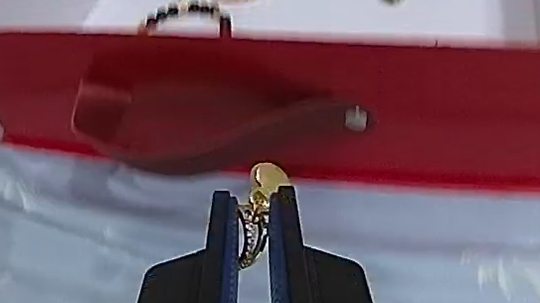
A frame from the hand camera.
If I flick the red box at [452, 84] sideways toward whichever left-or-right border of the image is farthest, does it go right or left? Left
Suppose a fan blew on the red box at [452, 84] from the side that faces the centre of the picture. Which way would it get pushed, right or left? Right
